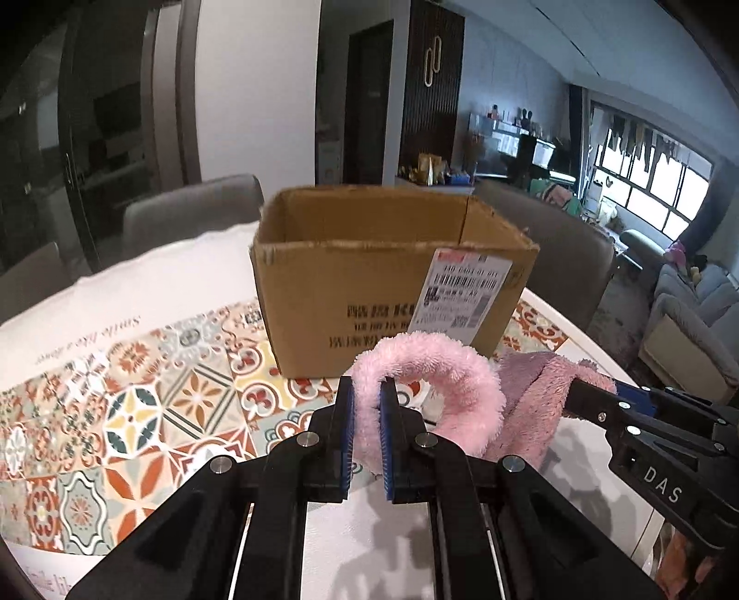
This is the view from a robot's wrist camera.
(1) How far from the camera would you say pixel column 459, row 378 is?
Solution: ~12.0 centimeters
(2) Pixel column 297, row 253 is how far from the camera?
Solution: ~18.2 centimeters
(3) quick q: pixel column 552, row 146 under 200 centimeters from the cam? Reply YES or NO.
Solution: NO
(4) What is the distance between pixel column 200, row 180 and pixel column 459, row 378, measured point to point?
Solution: ~141.7 centimeters
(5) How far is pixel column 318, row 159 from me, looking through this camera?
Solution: ~312.5 centimeters
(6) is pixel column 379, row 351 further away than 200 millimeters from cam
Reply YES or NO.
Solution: NO
